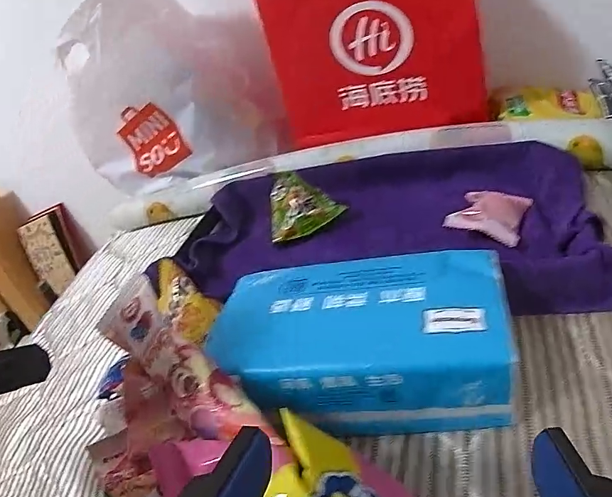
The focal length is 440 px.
Prompt: What distance separates the spot at pixel (x=341, y=47) from the camera?
Response: Looks like 0.439 meters.

Prompt: Does the camera see the spot at pixel (x=193, y=44) from a shorter distance than the spot at pixel (x=364, y=217)? Return a boolean.
Response: False

Prompt: Do you think the spot at pixel (x=358, y=493) or the spot at pixel (x=121, y=111) is closer to the camera?
Response: The spot at pixel (x=358, y=493) is the nearer one.

Prompt: Depth of the spot at pixel (x=591, y=35) from the viewer?
Response: Maybe 0.428 meters.

Prompt: What's the camera's distance to the spot at pixel (x=154, y=48)?
Response: 0.442 meters or so.

